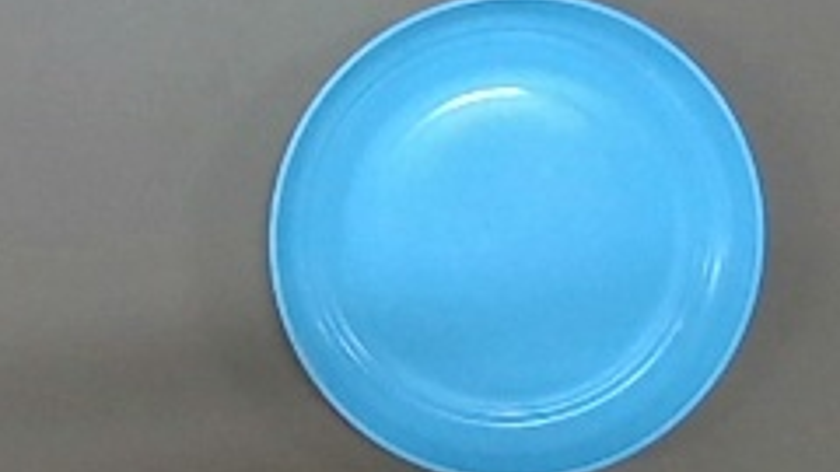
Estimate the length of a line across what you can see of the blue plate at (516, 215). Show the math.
Actual size ≈ 19.7 cm
Edges: (271, 237), (761, 237)
Size in the image = 761 − 271 = 490 px
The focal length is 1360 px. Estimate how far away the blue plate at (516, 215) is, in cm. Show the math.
Distance from the camera = focal length × actual size ÷ size in the image = 1360 × 19.7 ÷ 490 = 54.7 cm
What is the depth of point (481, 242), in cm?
55.8
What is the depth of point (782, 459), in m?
0.570
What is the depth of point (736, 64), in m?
0.563
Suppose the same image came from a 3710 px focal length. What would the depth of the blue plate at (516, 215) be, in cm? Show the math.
Distance from the camera = focal length × actual size ÷ size in the image = 3710 × 19.7 ÷ 490 = 149.2 cm
